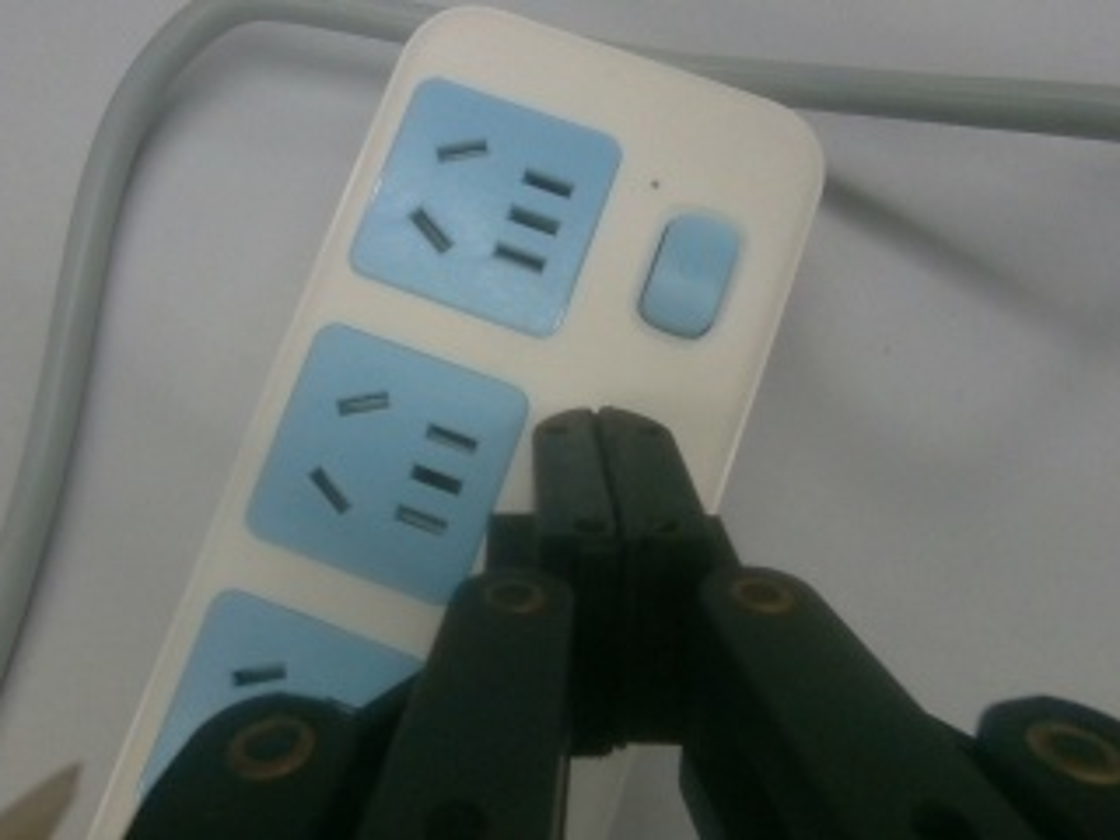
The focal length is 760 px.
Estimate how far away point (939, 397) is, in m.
0.144
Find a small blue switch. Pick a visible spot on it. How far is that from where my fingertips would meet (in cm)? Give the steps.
Where the fingertips would meet: pixel (587, 464), depth ≈ 11.2 cm
Small blue switch: pixel (694, 257), depth ≈ 11.6 cm
Ahead = object depth − fingertip depth = 11.6 − 11.2 = 0.4 cm
Right of the fingertips ≈ 1.7 cm
Down from the fingertips ≈ -3.1 cm
Straight-line distance = √(ahead² + right² + down²) = √(0.4² + 1.7² + (-3.1)²) = 3.6 cm
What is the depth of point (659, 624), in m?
0.077
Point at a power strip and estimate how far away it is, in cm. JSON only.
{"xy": [558, 260], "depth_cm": 11.7}
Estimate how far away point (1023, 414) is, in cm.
14.4
